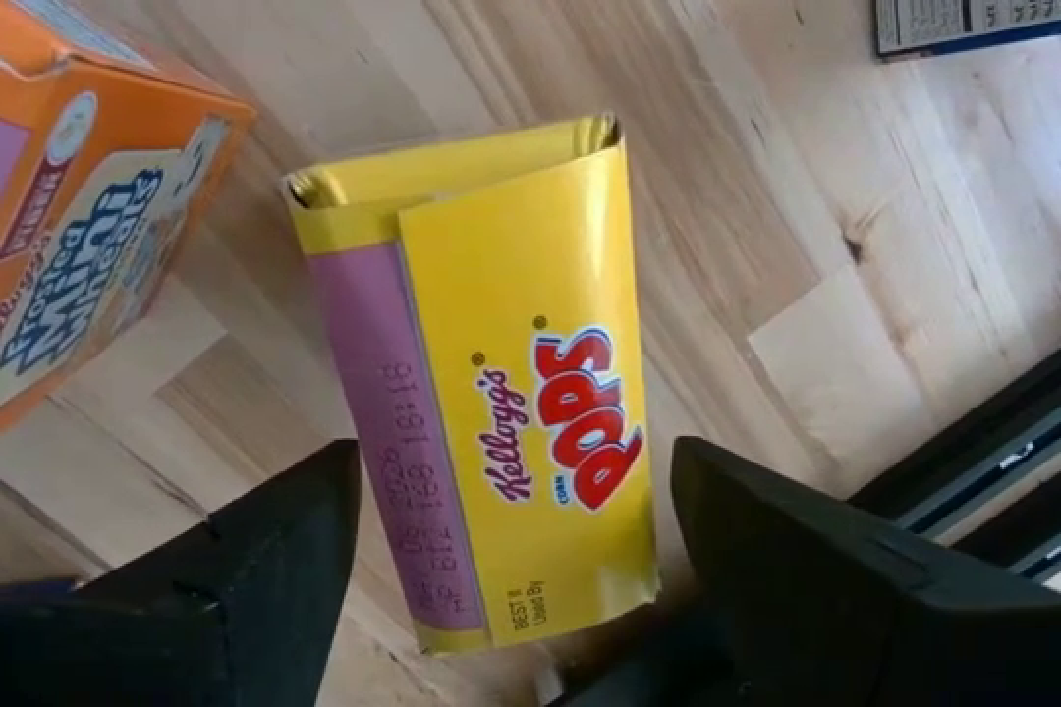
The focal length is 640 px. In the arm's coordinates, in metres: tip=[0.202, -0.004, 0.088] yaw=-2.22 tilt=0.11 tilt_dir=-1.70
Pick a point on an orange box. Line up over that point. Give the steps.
Orange box: pixel (30, 140)
Spot straight below the gripper: (527, 462)
Offset right in the image ≈ -0.060 m
Offset up in the image ≈ 0.052 m
Image right, in the arm's axes = (cos(yaw), sin(yaw)) = (cos(-2.22), sin(-2.22)) = (-0.605, -0.797)
Image up, in the arm's axes = (-sin(yaw), cos(yaw)) = (0.797, -0.605)
Move = offset right × image right + offset up × image up = -0.060 × (-0.605, -0.797) + 0.052 × (0.797, -0.605) = (0.078, 0.016) m
Target = tip + move = (0.202, -0.004) + (0.078, 0.016) = (0.280, 0.012) m
Length of the move = √(0.078² + 0.016²) = 0.080 m
Lined up before moving (within 0.02 m)? 0.080 ≥ 0.02, so no
